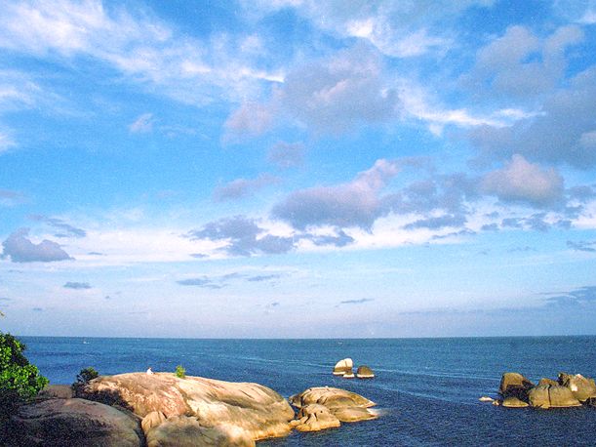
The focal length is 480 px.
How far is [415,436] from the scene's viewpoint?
42671 mm

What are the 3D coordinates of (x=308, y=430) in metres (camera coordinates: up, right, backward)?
(-18.66, 0.95, -43.17)

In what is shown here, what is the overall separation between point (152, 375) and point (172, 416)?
762 centimetres

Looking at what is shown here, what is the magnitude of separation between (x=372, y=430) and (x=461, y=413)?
15082 millimetres

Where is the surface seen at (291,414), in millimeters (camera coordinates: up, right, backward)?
(-18767, -692, -47157)

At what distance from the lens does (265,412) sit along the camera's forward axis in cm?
4400

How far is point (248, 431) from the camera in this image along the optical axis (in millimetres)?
38782

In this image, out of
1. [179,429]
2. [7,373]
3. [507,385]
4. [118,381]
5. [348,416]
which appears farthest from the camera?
[507,385]

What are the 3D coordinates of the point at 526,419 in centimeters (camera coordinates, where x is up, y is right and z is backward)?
(-1988, 2319, -4936)

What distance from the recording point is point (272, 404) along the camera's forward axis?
4648 cm

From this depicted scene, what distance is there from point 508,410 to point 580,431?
35.3 ft

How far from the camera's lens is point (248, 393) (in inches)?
1808

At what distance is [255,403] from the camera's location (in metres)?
44.5

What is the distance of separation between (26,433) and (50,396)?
8232 millimetres

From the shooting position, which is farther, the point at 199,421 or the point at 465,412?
the point at 465,412

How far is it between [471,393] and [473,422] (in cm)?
2146

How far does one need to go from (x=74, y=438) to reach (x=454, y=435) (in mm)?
31591

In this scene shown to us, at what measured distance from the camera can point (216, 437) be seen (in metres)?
34.5

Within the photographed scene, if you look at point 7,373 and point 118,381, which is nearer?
point 7,373

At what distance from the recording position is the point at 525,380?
208 ft

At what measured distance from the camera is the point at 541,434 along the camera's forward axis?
141 feet

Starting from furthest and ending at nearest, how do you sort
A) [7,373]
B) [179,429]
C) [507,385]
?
[507,385]
[179,429]
[7,373]

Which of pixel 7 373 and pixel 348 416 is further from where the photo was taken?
pixel 348 416
